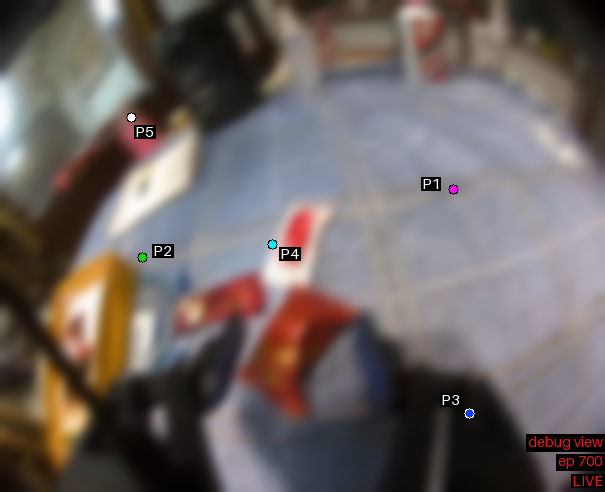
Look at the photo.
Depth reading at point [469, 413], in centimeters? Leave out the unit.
4.5
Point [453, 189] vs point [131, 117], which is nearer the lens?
point [453, 189]
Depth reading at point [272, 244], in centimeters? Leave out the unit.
18.3
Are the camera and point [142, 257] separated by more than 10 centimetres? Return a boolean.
true
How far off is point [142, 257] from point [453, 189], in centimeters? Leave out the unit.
33.1
